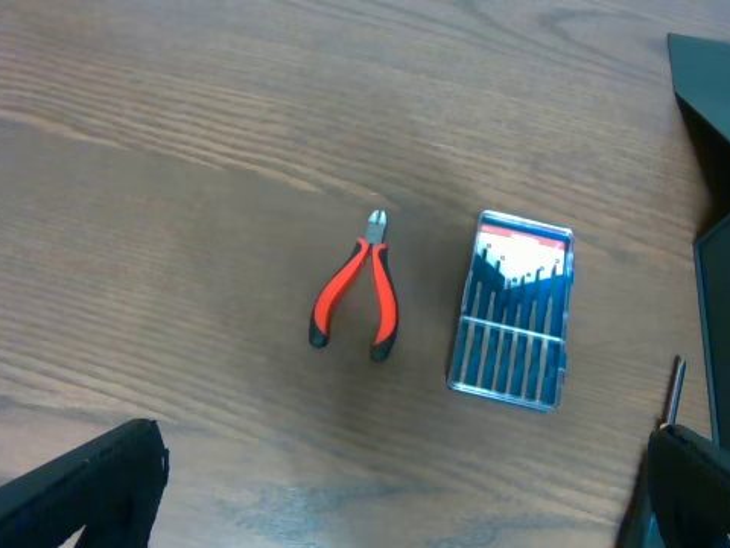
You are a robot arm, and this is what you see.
Q1. Which would the camera see as farther away: pixel 618,363 or pixel 317,184?
A1. Pixel 317,184

Q2. Which of these two is further from the camera: pixel 198,184, pixel 657,331?
A2. Pixel 198,184

Q3. So how far away from us is pixel 181,477 in this picture?
A3. 293 millimeters

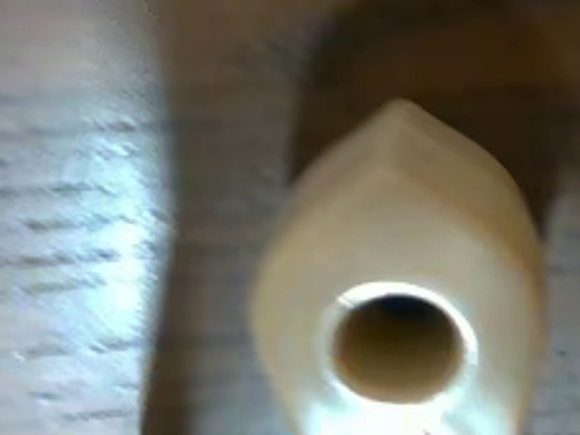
Q4. Which would the camera see as farther away: pixel 189,214 or pixel 421,281?
A4. Pixel 189,214

Q5. Which of these two is further from the camera: pixel 108,164, pixel 349,199?
A5. Pixel 108,164

Q6. So how far away from us is pixel 499,158 in this picture?
A6. 76 millimeters

